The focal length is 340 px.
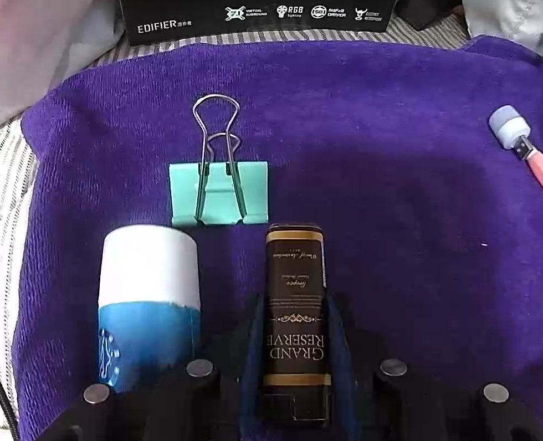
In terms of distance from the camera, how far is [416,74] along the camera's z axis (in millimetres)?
179

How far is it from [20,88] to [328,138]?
0.195 metres

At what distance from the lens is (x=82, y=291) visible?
0.372 feet

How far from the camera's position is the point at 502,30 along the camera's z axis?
0.193m

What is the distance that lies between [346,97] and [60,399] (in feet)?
0.639

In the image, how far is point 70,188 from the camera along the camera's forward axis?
12.6 cm

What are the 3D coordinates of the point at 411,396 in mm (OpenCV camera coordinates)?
(31, 41, 65)

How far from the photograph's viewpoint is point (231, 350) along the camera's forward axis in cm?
8.9

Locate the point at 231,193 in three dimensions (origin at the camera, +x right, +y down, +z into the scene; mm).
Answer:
(-16, -11, 139)

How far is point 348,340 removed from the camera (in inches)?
3.58

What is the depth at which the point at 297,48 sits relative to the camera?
16.2 cm

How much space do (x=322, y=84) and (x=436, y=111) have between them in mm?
78

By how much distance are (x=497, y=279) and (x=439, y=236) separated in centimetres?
3.9

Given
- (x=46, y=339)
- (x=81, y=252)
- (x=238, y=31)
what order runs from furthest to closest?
(x=238, y=31)
(x=81, y=252)
(x=46, y=339)

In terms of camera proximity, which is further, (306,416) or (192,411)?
(306,416)

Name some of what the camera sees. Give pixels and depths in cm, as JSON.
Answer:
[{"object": "green binder clip", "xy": [219, 192], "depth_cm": 13.9}]

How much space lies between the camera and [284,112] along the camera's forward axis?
6.92 inches

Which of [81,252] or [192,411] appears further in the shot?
[81,252]
